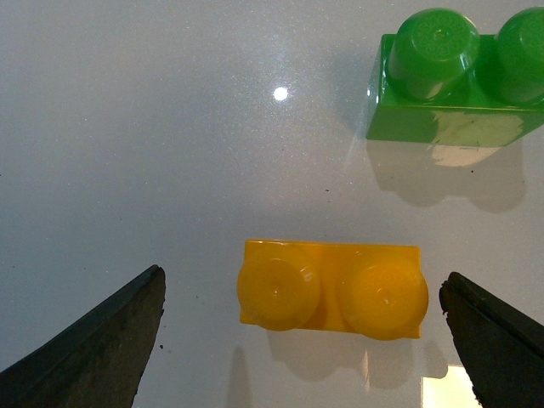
[request] Depth of the yellow block seen at [331, 289] from the viewer? (in m)
[reply] 0.114 m.
[request] Estimate the true distance between the spot at [14, 39] and the yellow block seen at [331, 289]. (in m)
[reply] 0.245 m.
[request] Judge whether the spot at [14, 39] lies more than 0.5 m away from the camera.
[reply] Nope.
[request] Tell me the distance between the camera and the spot at [454, 138]. (in m)
[reply] 0.152 m.
[request] How distant is the spot at [454, 138] from the spot at [273, 196]? (in m)
[reply] 0.087 m.
[request] Checking: how far is the spot at [273, 196] from my camera right now? (in m)
[reply] 0.170 m.
[request] At what distance from the camera does the spot at [223, 365] appear? (in m)
[reply] 0.159 m.
